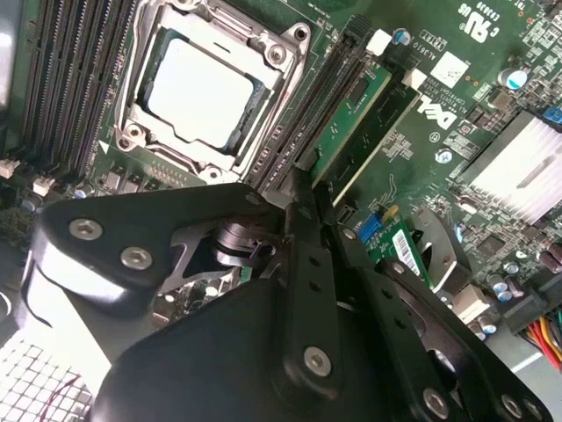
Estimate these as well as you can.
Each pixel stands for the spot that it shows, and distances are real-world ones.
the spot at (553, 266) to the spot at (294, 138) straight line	162 millimeters
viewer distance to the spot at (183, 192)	103 millimeters
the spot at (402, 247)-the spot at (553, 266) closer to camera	the spot at (402, 247)
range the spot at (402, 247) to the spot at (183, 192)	106 millimeters
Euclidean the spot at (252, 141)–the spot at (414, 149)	84 millimeters
